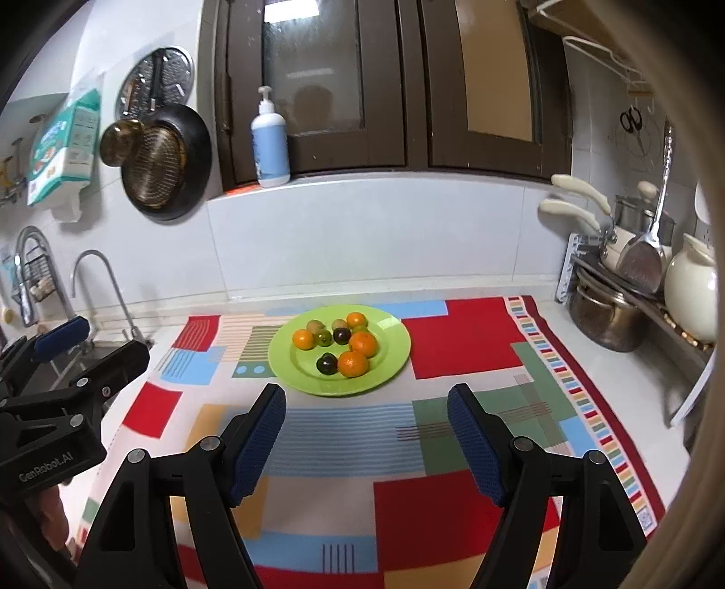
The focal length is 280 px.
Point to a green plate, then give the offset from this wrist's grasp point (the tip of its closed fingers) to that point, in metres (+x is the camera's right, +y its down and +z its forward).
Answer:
(394, 358), offset (0.038, 0.030, 0.261)

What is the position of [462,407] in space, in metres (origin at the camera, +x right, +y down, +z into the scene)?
(0.037, 0.037, 0.098)

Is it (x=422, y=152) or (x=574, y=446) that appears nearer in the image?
(x=574, y=446)

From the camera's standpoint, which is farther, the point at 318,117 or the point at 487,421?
the point at 318,117

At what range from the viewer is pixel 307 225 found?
45.4 centimetres

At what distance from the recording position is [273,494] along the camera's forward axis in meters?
0.23

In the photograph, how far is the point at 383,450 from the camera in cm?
28.0

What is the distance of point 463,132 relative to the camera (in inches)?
16.90

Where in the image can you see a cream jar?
(691, 279)

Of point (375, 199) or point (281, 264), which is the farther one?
point (281, 264)

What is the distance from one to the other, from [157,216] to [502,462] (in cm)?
58.7

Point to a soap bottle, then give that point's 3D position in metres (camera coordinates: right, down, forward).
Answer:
(271, 145), at (-0.158, -0.274, 0.382)

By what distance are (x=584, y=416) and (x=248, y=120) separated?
732 mm

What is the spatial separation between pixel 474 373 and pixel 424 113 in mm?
458

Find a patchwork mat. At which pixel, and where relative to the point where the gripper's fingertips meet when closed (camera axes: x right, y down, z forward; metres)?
(467, 345), offset (0.162, 0.018, 0.301)

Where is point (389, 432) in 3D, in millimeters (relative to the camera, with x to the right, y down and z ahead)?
(26, 140, 302)

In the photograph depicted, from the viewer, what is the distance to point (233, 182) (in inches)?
18.02

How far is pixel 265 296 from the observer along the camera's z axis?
51.8 cm

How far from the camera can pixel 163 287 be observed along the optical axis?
0.49 meters

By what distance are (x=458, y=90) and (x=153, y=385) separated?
0.75 m

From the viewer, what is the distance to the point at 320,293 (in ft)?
1.69
